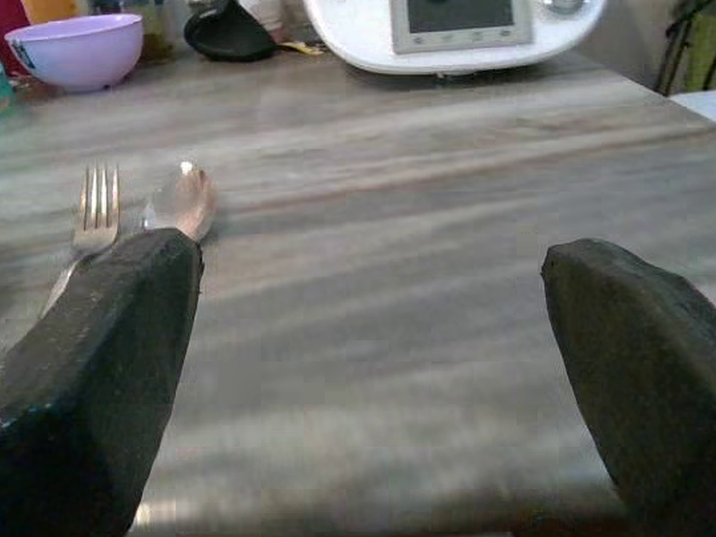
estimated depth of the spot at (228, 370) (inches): 8
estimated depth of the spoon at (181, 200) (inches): 11
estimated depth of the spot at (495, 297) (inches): 9
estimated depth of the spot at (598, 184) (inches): 12
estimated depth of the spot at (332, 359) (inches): 8
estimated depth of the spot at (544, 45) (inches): 18
